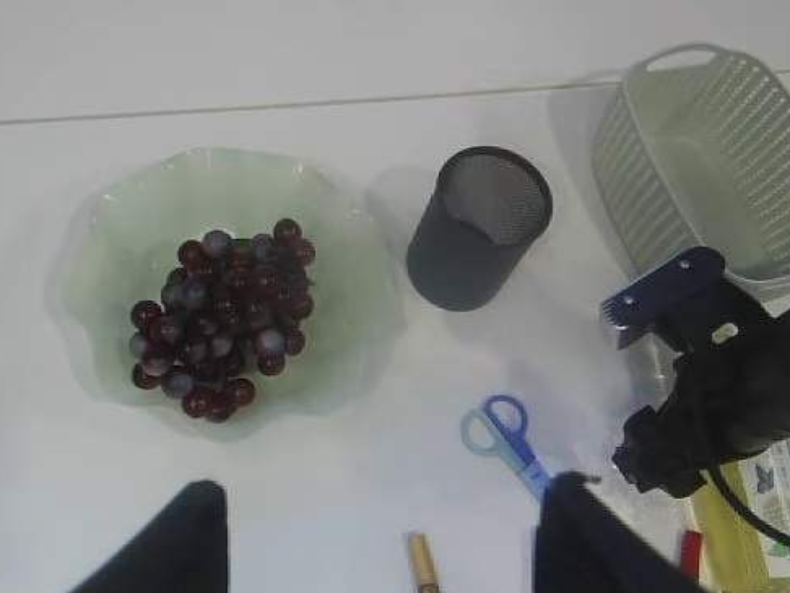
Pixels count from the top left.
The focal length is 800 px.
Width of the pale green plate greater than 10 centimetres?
yep

